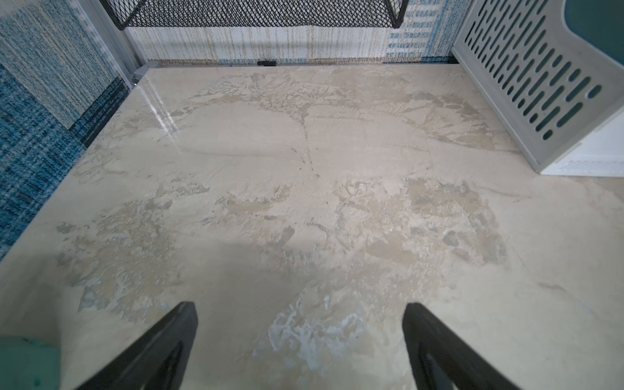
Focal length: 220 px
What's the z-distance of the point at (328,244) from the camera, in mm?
187mm
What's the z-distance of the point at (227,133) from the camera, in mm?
269mm
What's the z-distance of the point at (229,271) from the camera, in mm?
177mm
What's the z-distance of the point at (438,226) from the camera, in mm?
194mm
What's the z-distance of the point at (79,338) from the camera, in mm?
153mm
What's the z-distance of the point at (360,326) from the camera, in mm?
154mm
